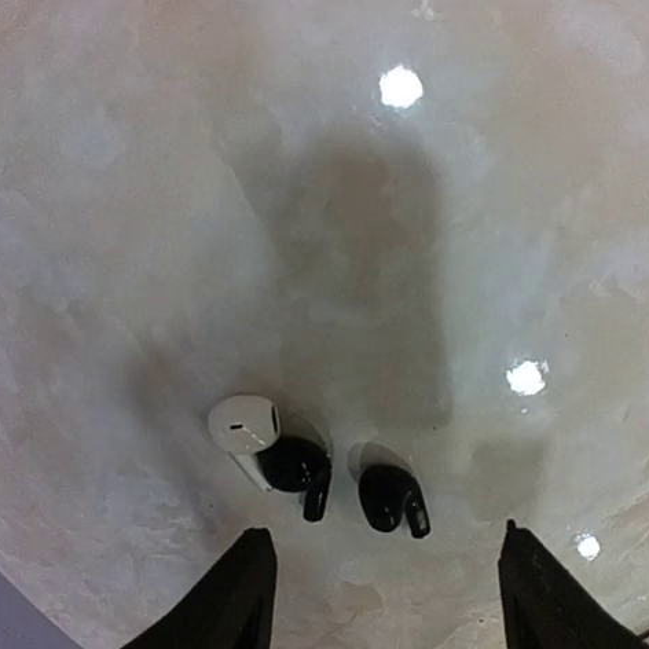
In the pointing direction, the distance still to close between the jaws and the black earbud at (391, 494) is 2.5 cm.
